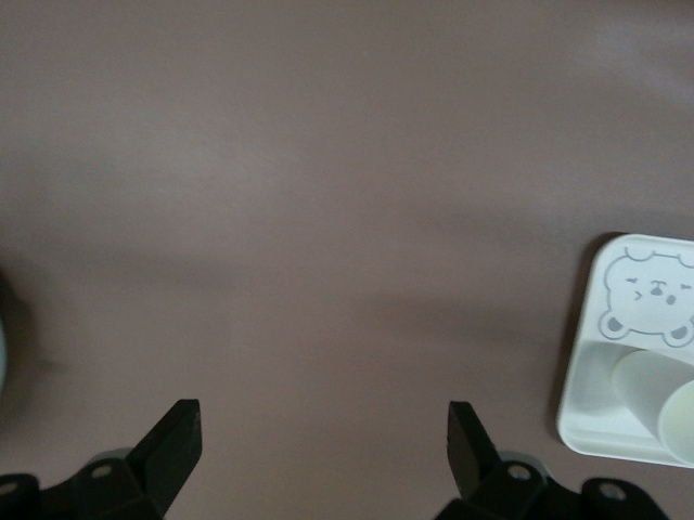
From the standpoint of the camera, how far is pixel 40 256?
1.347 feet

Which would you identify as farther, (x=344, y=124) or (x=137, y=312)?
(x=137, y=312)

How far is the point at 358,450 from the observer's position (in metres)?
0.43

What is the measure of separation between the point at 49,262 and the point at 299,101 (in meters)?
0.29

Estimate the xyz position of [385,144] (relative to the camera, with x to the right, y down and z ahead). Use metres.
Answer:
(0.032, -0.110, 0.384)

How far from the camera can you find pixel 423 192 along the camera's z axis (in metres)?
0.39

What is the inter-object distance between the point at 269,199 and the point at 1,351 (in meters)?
0.29

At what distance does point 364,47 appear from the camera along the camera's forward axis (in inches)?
14.63

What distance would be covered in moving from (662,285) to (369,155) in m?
0.30

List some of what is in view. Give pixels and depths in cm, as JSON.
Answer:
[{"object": "cup", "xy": [642, 382], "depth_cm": 36.4}, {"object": "tray", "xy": [583, 403], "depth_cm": 41.6}]

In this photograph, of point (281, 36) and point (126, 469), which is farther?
point (281, 36)

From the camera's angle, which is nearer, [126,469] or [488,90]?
[126,469]

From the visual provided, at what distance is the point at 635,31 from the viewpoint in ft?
1.19

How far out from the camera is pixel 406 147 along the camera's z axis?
15.13 inches

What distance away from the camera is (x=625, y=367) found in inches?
15.56

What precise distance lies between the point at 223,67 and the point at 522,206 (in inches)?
11.85

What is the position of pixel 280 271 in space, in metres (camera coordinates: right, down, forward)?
(-0.068, 0.006, 0.406)

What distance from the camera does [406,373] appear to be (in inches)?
16.49
